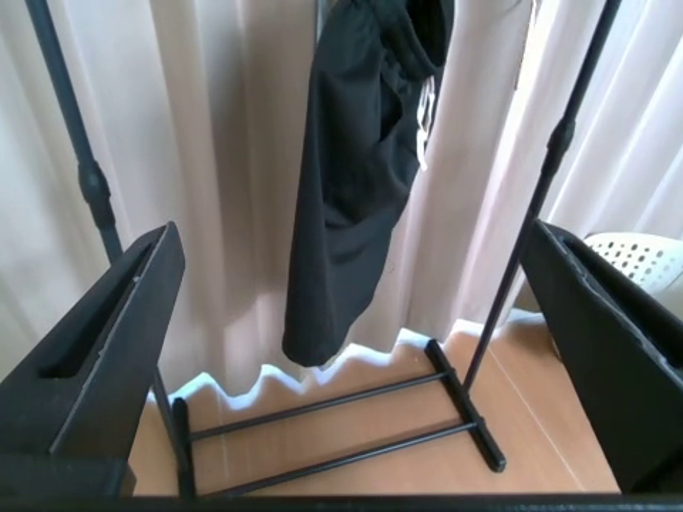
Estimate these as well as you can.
the spot at (443, 248) vs the spot at (571, 81) closest = the spot at (571, 81)
camera depth of the spot at (318, 361) = 67 cm
estimated 3D distance, the spot at (571, 81) to the spot at (512, 78) = 18 cm
foreground pick, the spot at (608, 148) vs the spot at (618, 67) = the spot at (618, 67)
Euclidean the spot at (618, 67)–the spot at (494, 397) = 88 cm
viewer distance to the spot at (512, 78) = 89 cm
